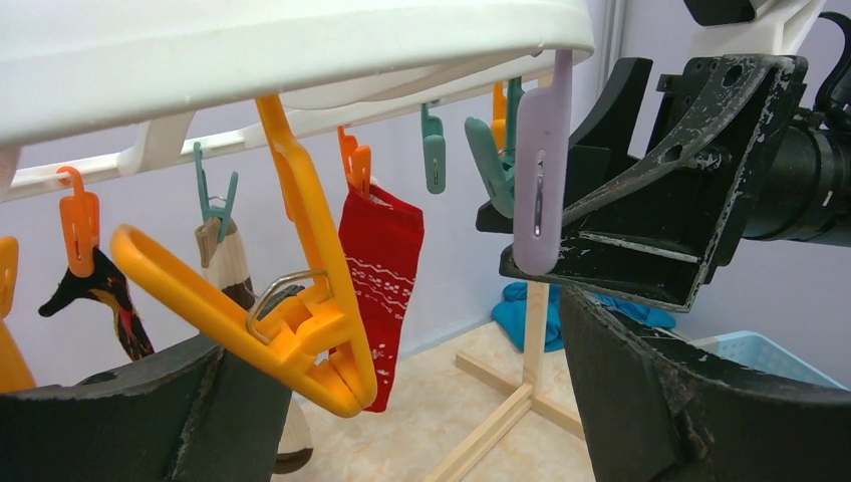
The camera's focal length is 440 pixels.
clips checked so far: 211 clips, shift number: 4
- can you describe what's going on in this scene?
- a white hanging rack with colorful plastic clips fills the top of the view, and a few socks are clipped to it. a black robot arm or gripper reaches in from the right, and black gripper fingers show at the bottom. behind them are a pale wall, a wooden stand, a light blue basket and some blue fabric on a beige surface.
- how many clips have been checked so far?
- 211 clips
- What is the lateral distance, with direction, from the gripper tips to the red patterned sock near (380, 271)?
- Approximately 0.045 m left.
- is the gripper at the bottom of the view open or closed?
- it's open, with a wide gap between the two black fingers.
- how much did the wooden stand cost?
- can't tell its price from a photo.
